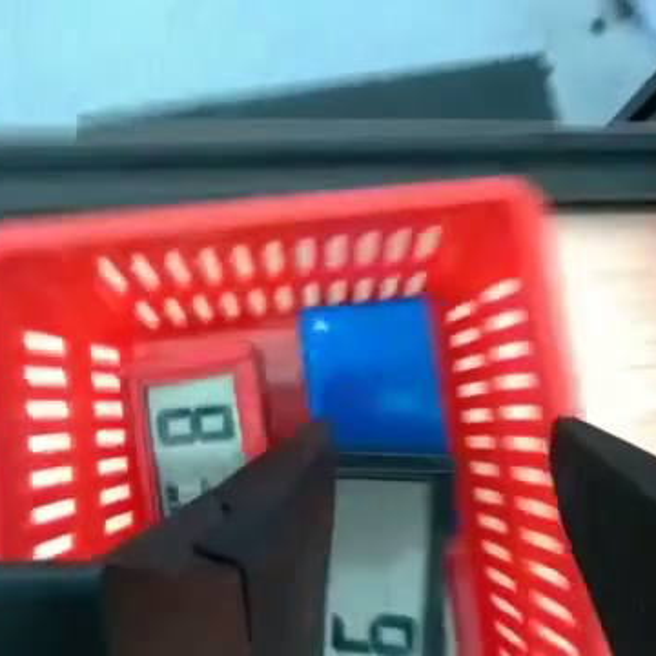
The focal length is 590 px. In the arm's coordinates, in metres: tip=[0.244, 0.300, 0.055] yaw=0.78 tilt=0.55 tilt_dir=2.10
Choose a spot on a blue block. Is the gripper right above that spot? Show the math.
Blue block: at (372, 372)
Where the gripper would land: (408, 438)
Offset right in the image: about -0.008 m
Offset up in the image: about 0.016 m
Image right, in the arm's axes = (cos(yaw), sin(yaw)) = (cos(0.78), sin(0.78)) = (0.711, 0.703)
Image up, in the arm's axes = (-sin(yaw), cos(yaw)) = (-0.703, 0.711)
Move = offset right * image right + offset up * image up = -0.008 * (0.711, 0.703) + 0.016 * (-0.703, 0.711) = (-0.017, 0.006) m
Target = tip + move = (0.244, 0.300) + (-0.017, 0.006) = (0.227, 0.306) m
Distance to move = sqrt((-0.017)^2 + 0.006^2) = 0.018 m
Lined up (within 0.02 m)? 0.018 < 0.02, so yes
